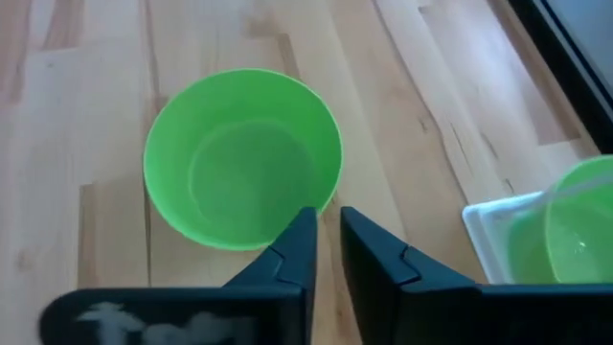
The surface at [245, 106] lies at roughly 23 centimeters from the camera.
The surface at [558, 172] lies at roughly 24 centimeters from the camera.
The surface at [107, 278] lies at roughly 20 centimeters from the camera.
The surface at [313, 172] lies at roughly 23 centimeters from the camera.
